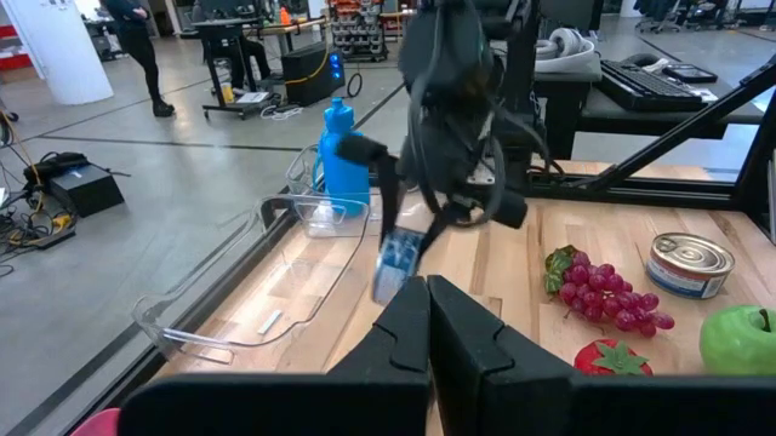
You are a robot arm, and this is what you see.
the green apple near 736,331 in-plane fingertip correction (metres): right 0.302, down 0.159
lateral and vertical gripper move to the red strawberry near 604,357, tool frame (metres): right 0.175, down 0.173
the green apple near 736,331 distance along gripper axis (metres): 0.202
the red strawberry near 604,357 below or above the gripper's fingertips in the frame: below
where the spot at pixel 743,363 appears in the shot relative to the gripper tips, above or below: below
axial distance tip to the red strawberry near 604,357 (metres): 0.183
